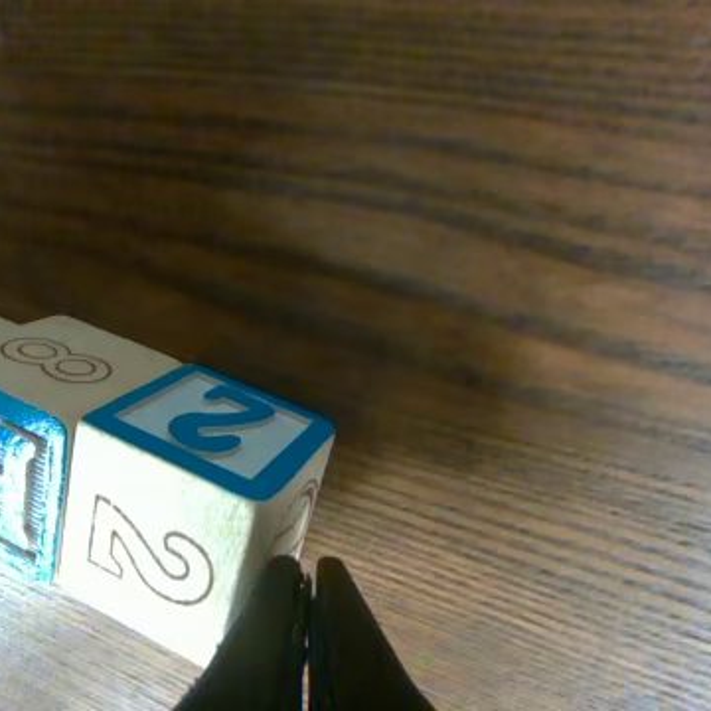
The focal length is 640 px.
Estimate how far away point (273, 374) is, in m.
0.109
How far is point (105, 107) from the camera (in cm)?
10.9
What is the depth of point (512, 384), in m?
0.094
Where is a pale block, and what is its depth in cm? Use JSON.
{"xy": [200, 455], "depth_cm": 8.9}
